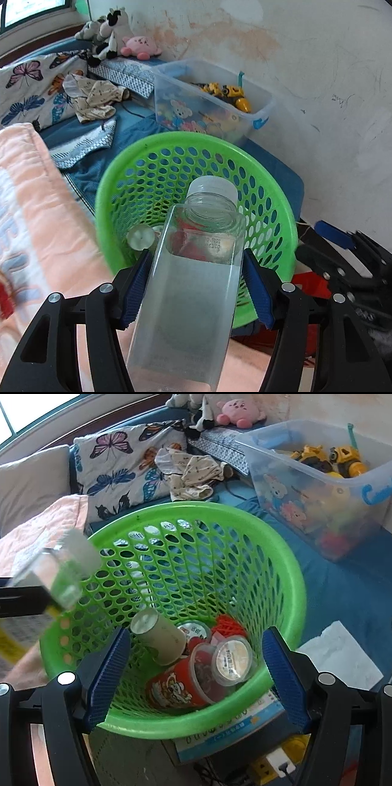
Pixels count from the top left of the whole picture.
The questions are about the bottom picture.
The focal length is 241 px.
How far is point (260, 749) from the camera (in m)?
0.307
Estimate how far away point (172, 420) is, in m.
1.129
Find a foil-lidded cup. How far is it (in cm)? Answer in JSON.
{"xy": [231, 660], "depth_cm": 30.3}
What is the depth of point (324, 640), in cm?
41.9
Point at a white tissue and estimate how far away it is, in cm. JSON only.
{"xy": [339, 656], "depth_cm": 38.7}
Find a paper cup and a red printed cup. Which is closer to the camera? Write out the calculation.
Paper cup: pixel (159, 633), depth ~ 35.9 cm
Red printed cup: pixel (183, 683), depth ~ 27.8 cm
Compare the depths: 27.8 < 35.9
Answer: red printed cup
